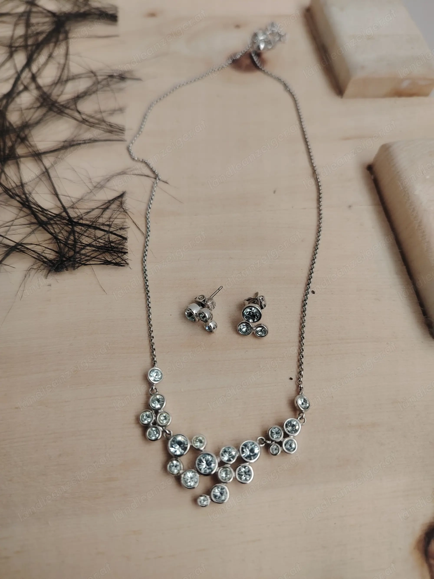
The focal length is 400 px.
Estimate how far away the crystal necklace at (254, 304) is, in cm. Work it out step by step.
Edges: (209, 69), (227, 499)
Actual size ≈ 16.9 cm
Apparent size = √((227 - 209)² + (499 - 69)²) = 430 px
Distance from the camera = focal length × actual size / apparent size = 400 × 16.9 / 430 = 15.7 cm
